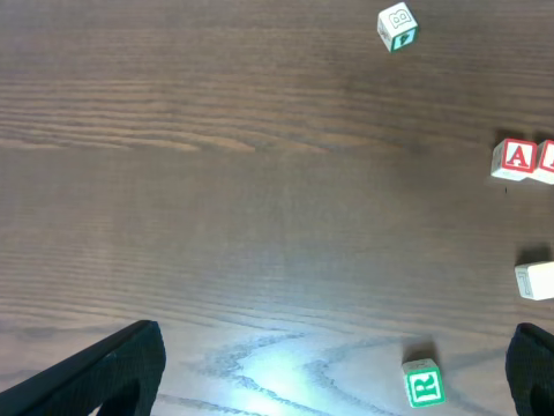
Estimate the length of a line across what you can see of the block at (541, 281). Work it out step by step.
Actual size ≈ 3.2 cm
Edge pixels: (538, 262), (544, 299)
Apparent size = √((544 - 538)² + (299 - 262)²) = 37 px
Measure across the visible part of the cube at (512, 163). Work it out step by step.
Actual size ≈ 3.9 cm
Edge pixels: (510, 180), (516, 138)
Apparent size = √((516 - 510)² + (180 - 138)²) = 42 px
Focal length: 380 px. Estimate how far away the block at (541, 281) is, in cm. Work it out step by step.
Depth = focal length · actual size / apparent size = 380 · 3.2 / 37 = 32.9 cm
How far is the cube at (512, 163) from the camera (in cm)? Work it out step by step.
Depth = focal length · actual size / apparent size = 380 · 3.9 / 42 = 35.3 cm
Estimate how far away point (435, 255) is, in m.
0.366
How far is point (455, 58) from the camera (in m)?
0.395
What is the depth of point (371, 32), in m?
0.406
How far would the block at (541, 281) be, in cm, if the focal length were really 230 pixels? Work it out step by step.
Depth = focal length · actual size / apparent size = 230 · 3.2 / 37 = 19.9 cm
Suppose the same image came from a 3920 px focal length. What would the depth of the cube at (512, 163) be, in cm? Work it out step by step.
Depth = focal length · actual size / apparent size = 3920 · 3.9 / 42 = 364.0 cm
